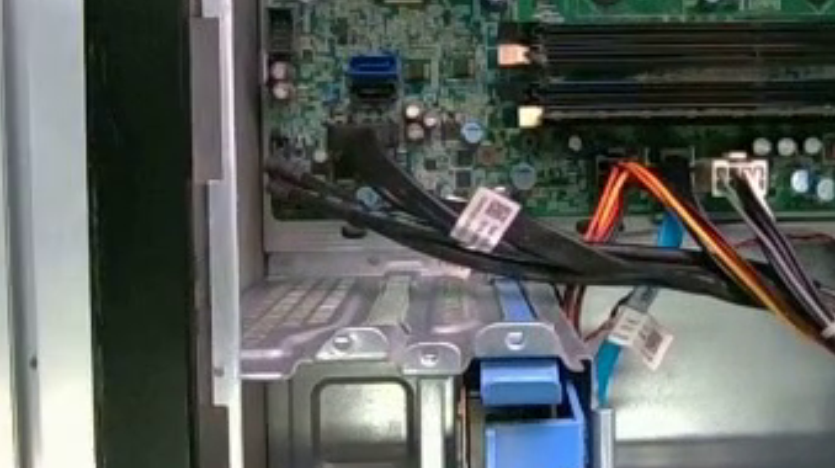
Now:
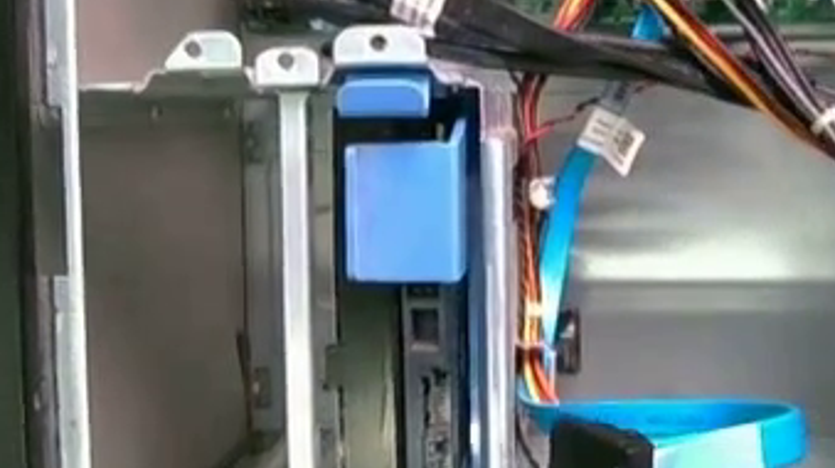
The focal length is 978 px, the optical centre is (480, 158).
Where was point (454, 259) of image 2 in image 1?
out of view
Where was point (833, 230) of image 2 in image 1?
[811, 388]
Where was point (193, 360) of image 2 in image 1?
out of view
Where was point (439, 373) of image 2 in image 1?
out of view
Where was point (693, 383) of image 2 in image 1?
out of view
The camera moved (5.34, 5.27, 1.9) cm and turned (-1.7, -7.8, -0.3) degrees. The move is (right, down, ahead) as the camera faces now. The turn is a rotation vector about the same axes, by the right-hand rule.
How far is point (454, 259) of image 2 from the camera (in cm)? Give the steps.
Match in image 1: out of view, so can't triangulate
Estimated depth: about 18.4 cm
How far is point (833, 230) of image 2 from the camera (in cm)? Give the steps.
Match in image 1: (811, 388)
Lens distortion: small
Without the rotation = (811, 388) rotated by (1.7, 7.8, 0.3) degrees = (963, 372)
Parallax in y = 372 - 230 = 142 px
Pixels from centre = 372 - 158 = 214 px
Depth = (focal length * move down - pixels from centre * move ahead) / parallax = (978 * 5.27 - 214 * 1.9) / 142 = (5154.06 - 406.6) / 142 = 4747.46 / 142 = 33.4 cm
